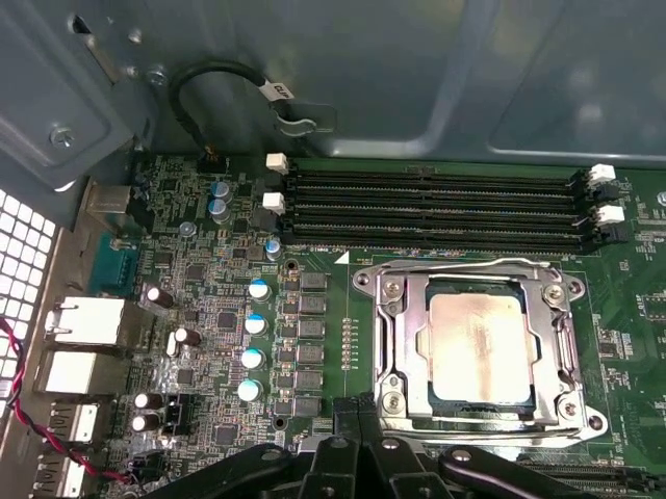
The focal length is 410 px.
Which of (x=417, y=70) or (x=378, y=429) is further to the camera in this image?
(x=417, y=70)

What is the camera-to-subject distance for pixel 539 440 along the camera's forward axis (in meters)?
0.160

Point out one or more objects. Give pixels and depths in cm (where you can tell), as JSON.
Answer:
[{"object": "cpu cover", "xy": [398, 344], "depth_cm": 16.9}, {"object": "thin wire lever", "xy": [506, 262]}]

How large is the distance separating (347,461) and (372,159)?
0.143 meters

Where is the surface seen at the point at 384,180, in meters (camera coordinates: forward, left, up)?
(0.195, -0.025, 0.035)

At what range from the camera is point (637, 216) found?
194 mm

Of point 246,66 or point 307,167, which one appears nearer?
point 246,66

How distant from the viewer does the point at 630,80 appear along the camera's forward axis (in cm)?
15.2

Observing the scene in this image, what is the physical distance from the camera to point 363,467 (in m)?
0.109

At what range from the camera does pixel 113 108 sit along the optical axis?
0.458ft

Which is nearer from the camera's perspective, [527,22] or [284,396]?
[527,22]

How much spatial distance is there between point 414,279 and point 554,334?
61mm

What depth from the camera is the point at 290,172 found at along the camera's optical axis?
0.193 m

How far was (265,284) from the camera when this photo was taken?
174 mm

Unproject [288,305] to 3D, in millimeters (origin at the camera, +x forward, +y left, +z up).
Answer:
(179, 18, -22)

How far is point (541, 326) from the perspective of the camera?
0.557 ft

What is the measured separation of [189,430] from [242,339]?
41 millimetres

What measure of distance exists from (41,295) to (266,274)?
0.084 metres
